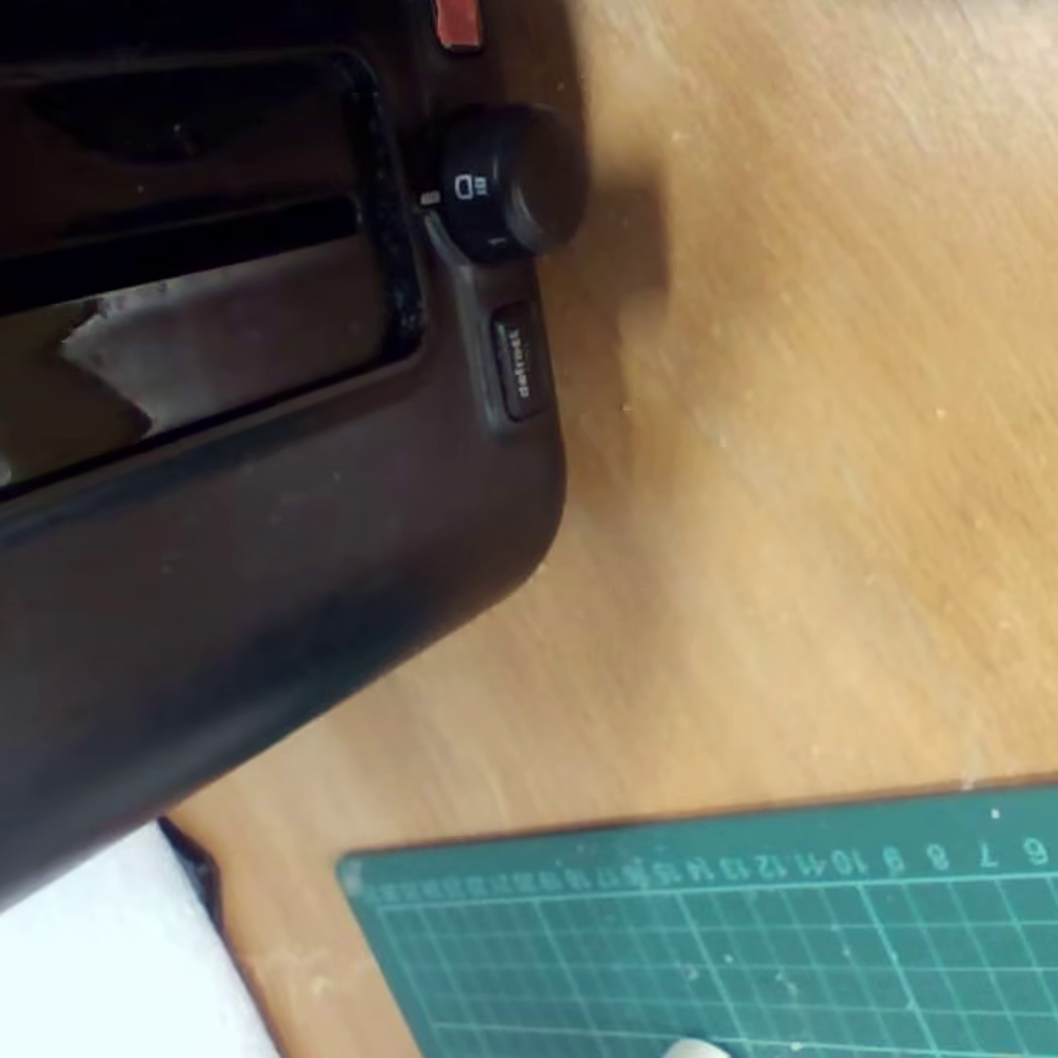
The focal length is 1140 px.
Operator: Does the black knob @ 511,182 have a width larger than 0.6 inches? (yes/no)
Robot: yes
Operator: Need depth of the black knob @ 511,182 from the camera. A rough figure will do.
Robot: roughly 0.27 metres
